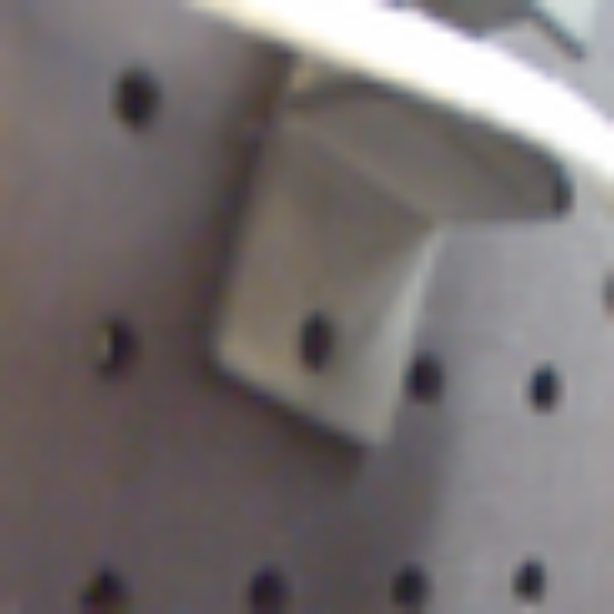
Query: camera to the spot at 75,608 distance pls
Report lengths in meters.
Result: 0.135 meters
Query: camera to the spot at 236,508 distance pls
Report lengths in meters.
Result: 0.146 meters
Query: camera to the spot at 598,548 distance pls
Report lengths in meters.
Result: 0.180 meters
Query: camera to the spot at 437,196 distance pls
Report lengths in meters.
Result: 0.145 meters
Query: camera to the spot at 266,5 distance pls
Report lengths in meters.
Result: 0.115 meters
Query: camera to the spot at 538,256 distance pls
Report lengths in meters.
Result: 0.172 meters
